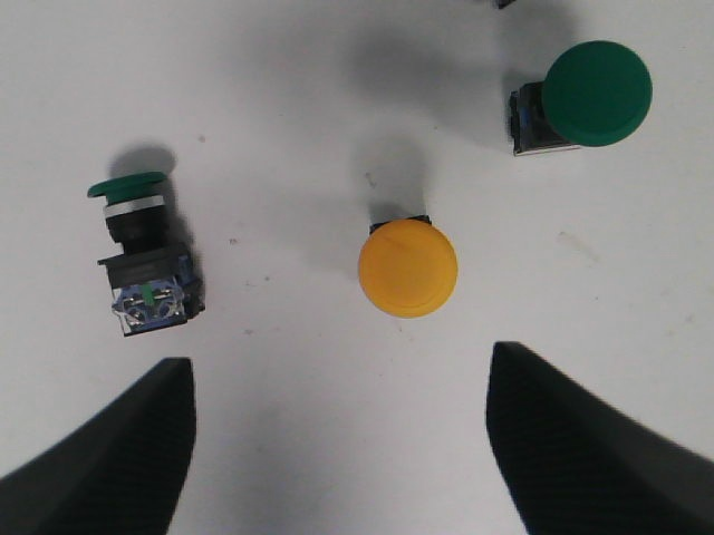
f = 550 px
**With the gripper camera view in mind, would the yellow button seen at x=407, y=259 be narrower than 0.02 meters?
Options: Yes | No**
No

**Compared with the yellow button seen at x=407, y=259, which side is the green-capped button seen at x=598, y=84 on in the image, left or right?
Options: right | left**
right

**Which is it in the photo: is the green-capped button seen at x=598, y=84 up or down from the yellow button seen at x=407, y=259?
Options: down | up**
up

